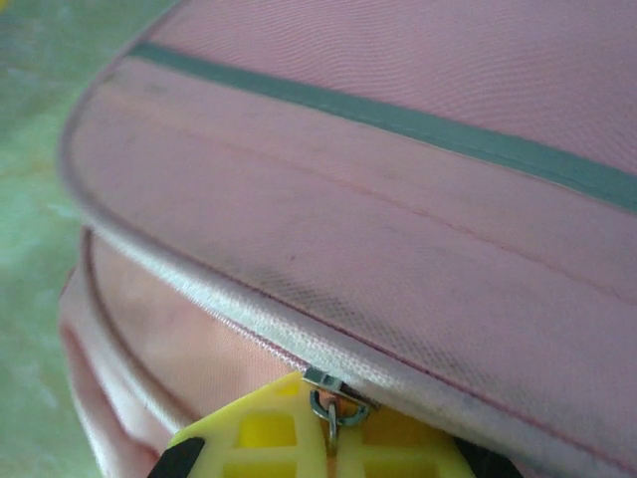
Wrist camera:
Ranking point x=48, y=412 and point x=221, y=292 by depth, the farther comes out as point x=48, y=412.
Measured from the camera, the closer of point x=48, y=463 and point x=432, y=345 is point x=432, y=345.
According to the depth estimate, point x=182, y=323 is 5 inches from the camera.
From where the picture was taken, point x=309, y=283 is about 3 inches away.
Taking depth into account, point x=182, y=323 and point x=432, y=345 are 4 inches apart.
